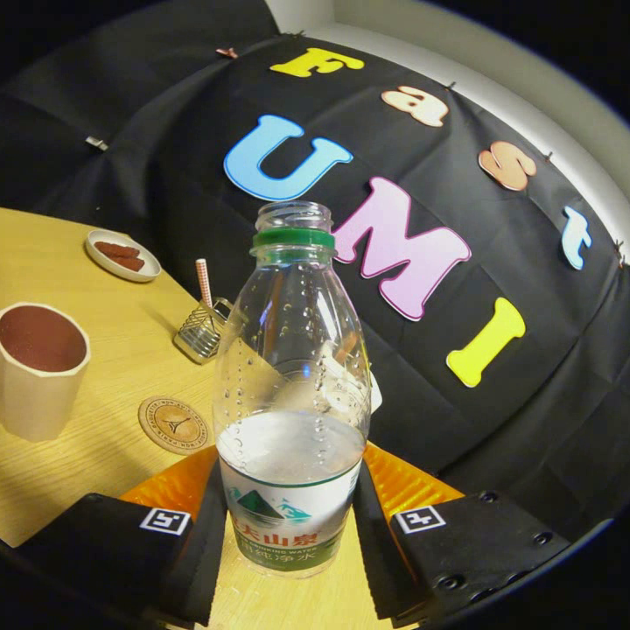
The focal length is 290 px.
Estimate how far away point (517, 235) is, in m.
0.652
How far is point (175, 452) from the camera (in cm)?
26.4
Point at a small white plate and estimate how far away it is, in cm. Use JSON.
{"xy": [100, 234], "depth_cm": 63.1}
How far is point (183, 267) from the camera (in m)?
0.771
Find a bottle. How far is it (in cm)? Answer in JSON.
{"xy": [290, 405], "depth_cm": 9.1}
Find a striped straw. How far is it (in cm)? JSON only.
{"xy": [201, 263], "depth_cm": 47.6}
